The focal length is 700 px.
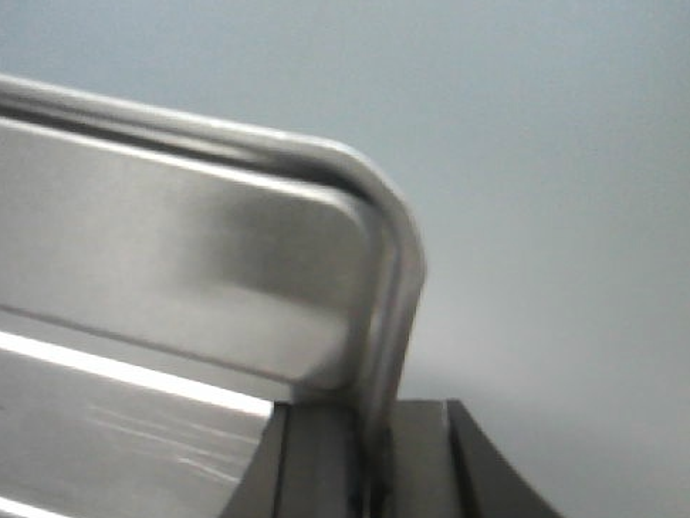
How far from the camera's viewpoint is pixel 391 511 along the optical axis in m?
0.090

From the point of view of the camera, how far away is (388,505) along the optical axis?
3.62 inches

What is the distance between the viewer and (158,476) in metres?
0.143

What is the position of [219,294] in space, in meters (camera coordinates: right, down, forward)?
(-0.022, 0.006, 0.122)

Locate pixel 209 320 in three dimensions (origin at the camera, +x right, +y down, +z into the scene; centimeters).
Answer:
(-2.4, 1.1, 12.5)

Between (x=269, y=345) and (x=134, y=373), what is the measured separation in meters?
0.030

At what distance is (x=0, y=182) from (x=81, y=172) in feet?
0.051

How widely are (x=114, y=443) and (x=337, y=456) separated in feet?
0.207

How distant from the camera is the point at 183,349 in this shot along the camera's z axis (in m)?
0.129

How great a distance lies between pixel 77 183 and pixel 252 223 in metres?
0.031

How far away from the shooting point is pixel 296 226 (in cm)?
11.3

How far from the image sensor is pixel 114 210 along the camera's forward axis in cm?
12.0

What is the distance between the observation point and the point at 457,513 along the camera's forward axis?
8.9 cm

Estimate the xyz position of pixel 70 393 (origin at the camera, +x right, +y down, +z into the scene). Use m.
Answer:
(-0.054, 0.026, 0.139)

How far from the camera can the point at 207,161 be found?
4.52 inches

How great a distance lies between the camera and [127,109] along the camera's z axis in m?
0.115

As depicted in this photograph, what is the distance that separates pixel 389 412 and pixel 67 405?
0.069 m
